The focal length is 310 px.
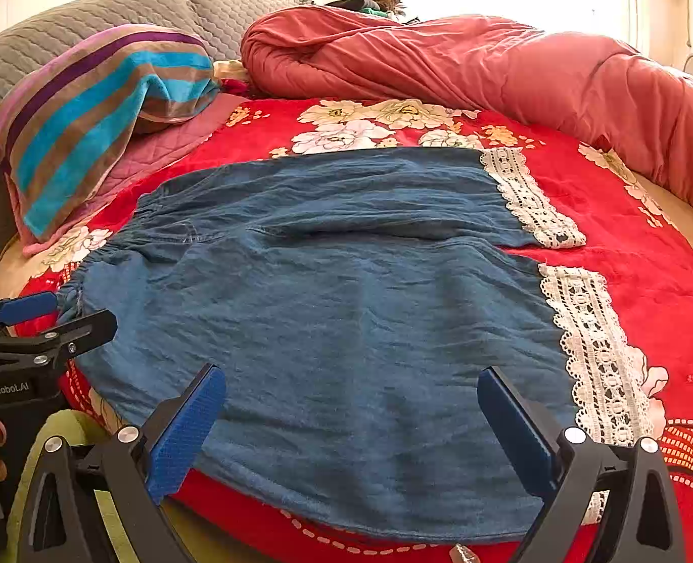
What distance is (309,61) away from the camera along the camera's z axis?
2.199 feet

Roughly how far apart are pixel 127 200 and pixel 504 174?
1.842 ft

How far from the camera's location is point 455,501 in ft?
0.376

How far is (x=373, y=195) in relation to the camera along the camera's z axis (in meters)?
0.318

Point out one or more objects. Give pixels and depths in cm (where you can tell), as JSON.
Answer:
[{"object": "pants", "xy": [329, 315], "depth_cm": 19.8}, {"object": "lace cuff", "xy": [592, 350]}]

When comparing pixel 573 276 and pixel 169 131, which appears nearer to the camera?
pixel 573 276

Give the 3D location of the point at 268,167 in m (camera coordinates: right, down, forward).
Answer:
(-0.103, -0.149, 0.378)

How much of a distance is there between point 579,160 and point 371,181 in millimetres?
389

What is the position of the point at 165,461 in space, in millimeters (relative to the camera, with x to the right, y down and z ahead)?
(-49, 48, 62)

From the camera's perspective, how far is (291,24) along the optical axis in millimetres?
617

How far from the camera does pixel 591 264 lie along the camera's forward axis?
0.227 meters

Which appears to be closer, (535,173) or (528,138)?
(535,173)

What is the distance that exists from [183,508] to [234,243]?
20.9 cm

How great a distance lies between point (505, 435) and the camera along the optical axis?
8.1 cm

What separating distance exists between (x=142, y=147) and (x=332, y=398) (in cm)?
63.9

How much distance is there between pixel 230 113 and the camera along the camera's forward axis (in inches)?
24.63

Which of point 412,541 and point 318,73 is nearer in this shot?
point 412,541

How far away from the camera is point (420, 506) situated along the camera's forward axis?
0.379ft
